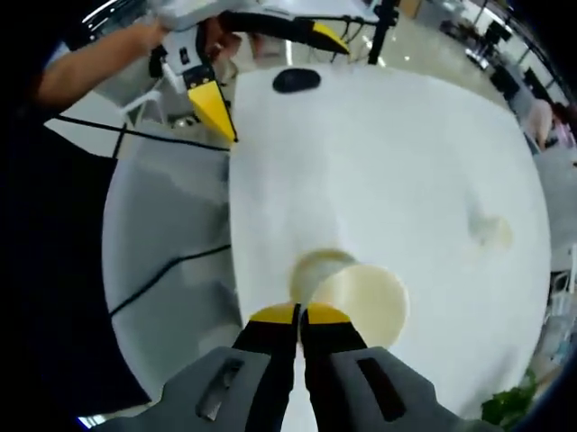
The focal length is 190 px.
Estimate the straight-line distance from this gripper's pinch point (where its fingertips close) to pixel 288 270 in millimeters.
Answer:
144

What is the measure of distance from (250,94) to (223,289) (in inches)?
15.04

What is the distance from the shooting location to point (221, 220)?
12.00 inches

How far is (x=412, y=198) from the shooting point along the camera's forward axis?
280 millimetres

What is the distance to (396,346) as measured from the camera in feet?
0.773

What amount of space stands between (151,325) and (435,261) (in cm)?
43.6

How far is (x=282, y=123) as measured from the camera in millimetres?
313

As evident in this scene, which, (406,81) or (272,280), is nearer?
(272,280)

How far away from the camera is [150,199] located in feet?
0.624

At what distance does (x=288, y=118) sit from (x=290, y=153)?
0.078 meters

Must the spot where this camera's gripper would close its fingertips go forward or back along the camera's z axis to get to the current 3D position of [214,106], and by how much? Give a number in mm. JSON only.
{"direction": "back", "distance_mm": 29}

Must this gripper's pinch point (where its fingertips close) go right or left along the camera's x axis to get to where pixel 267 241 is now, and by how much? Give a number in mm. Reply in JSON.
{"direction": "left", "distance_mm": 55}

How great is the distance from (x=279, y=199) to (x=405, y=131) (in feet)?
0.914

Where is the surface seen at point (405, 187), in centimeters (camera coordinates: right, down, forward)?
(18.1, -5.3, 28.4)

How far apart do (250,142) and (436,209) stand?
352 mm

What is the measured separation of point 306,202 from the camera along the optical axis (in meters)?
0.285

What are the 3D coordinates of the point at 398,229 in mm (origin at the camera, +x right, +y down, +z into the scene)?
(160, 16, 272)

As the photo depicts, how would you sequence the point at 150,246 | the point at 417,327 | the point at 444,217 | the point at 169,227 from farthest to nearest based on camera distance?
the point at 444,217
the point at 417,327
the point at 169,227
the point at 150,246

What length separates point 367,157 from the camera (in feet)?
0.969

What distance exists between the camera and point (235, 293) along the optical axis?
299 millimetres

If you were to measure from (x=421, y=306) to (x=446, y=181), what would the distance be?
0.238 m

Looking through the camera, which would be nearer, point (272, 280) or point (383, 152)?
point (272, 280)

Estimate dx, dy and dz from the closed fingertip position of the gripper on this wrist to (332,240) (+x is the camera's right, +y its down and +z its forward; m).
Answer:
(0.039, -0.024, 0.146)

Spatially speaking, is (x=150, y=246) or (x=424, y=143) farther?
(x=424, y=143)

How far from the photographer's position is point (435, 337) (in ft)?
0.761

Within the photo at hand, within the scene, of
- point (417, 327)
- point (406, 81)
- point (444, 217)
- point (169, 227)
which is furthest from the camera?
point (406, 81)

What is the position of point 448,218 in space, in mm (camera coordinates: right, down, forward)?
(276, -2, 271)
